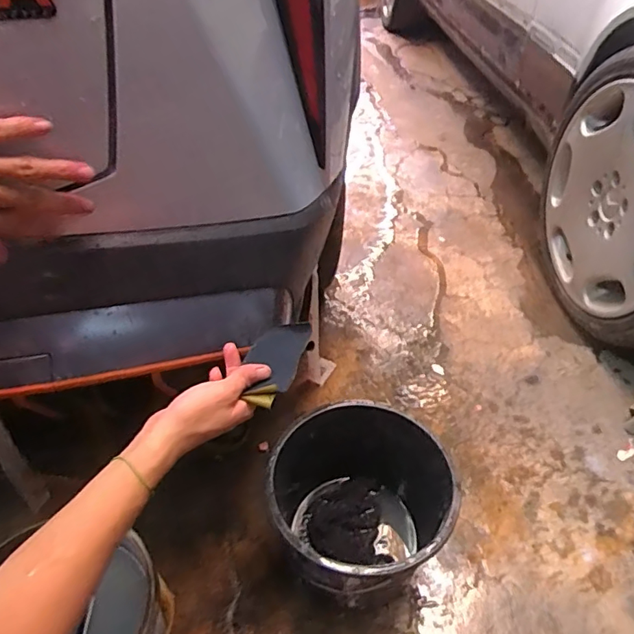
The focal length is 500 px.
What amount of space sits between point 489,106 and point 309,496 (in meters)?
1.839

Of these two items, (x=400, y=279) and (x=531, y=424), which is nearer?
(x=531, y=424)

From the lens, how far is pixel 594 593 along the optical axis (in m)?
0.802

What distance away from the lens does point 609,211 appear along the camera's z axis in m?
1.094

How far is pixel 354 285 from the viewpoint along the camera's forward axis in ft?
4.414

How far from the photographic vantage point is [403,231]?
151.6 centimetres

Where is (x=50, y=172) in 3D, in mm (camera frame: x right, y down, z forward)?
(-215, -117, 406)

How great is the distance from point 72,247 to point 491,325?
1.001 meters

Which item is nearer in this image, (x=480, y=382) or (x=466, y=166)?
(x=480, y=382)

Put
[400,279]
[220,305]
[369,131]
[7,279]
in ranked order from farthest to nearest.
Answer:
1. [369,131]
2. [400,279]
3. [220,305]
4. [7,279]

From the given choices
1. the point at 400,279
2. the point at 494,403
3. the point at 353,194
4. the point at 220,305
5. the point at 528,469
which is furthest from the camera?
the point at 353,194

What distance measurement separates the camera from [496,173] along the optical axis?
5.731 ft

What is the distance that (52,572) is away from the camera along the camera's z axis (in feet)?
1.282

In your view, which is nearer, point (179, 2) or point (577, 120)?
point (179, 2)

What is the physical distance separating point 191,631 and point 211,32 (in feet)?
2.632

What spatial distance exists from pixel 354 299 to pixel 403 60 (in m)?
1.851

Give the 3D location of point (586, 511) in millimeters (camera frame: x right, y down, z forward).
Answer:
(478, 344, 893)

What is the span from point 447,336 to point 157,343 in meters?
0.721

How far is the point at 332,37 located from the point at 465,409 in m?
0.769

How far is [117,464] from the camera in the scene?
44.5 cm

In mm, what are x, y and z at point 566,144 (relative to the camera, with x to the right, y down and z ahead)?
(601, -415, 1215)

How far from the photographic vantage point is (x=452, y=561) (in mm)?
836

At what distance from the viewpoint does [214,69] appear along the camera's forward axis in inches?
21.79
